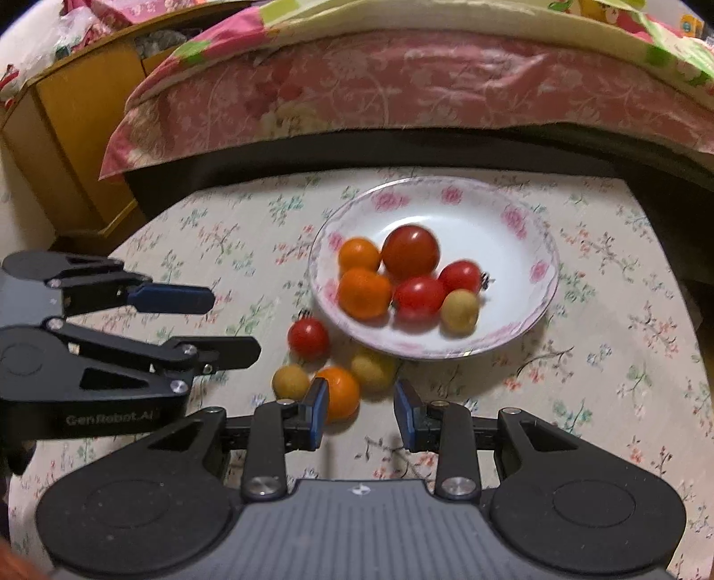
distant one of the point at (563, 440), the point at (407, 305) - the point at (407, 305)
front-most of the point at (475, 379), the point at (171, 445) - the point at (171, 445)
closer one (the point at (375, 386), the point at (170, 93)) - the point at (375, 386)
